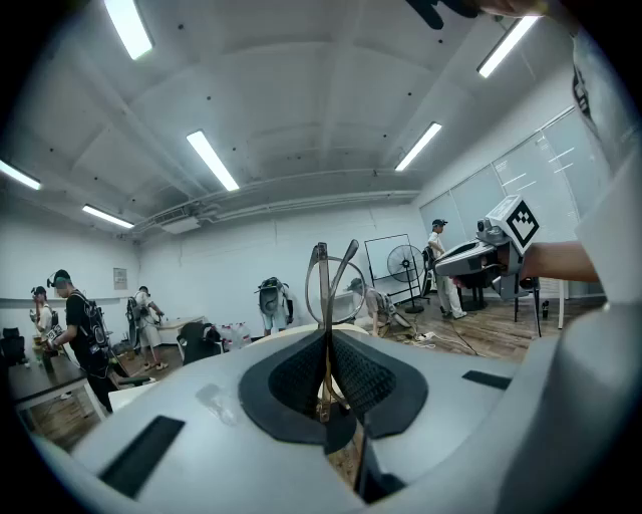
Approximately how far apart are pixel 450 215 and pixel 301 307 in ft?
12.497

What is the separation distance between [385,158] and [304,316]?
4.316 metres

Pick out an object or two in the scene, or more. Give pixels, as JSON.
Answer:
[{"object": "glasses", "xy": [331, 279]}]

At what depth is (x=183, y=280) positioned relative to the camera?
276.5 cm

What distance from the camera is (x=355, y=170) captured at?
99.15 inches

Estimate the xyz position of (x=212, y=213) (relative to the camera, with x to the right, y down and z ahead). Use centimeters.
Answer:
(-217.9, -86.4, 254.4)

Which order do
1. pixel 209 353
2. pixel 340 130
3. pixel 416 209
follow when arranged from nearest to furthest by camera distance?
pixel 209 353, pixel 340 130, pixel 416 209

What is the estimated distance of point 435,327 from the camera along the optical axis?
1811 millimetres

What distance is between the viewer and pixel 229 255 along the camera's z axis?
119.18 inches

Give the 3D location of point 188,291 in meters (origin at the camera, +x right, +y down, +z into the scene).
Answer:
(-3.084, 0.796, 2.756)

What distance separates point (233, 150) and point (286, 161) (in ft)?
3.565

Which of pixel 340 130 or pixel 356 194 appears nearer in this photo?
pixel 340 130

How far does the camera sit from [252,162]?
2524 mm

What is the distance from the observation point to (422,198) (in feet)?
10.940

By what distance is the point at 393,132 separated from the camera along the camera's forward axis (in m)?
2.453

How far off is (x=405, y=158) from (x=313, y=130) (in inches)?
65.73

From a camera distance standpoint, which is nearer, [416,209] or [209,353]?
[209,353]

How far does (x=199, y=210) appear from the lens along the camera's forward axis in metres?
2.537
